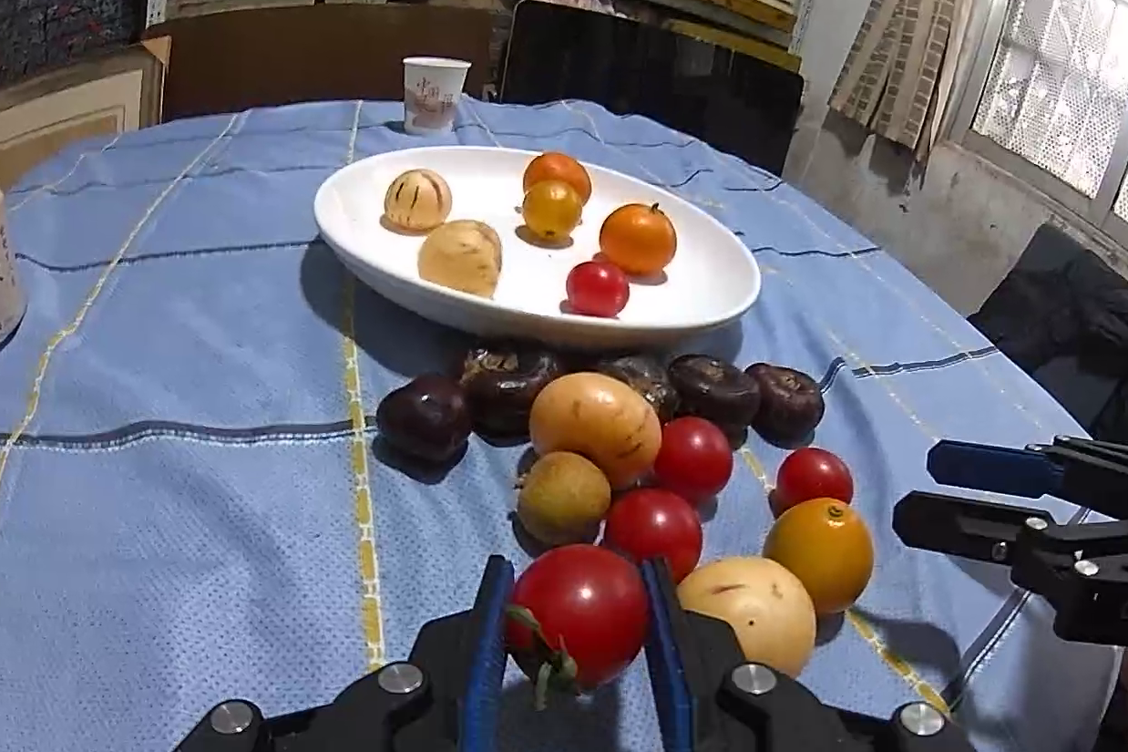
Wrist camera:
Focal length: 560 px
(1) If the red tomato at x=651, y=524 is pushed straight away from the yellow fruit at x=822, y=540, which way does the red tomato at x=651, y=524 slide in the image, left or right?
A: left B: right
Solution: A
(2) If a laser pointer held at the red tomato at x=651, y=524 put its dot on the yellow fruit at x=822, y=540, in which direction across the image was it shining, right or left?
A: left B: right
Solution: B
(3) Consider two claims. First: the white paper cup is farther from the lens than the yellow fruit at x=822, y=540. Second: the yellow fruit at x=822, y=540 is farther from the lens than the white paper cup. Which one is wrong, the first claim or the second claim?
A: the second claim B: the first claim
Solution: A
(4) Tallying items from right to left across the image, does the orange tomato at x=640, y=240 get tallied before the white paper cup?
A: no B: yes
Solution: B
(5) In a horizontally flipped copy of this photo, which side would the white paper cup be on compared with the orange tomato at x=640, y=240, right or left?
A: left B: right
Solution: B
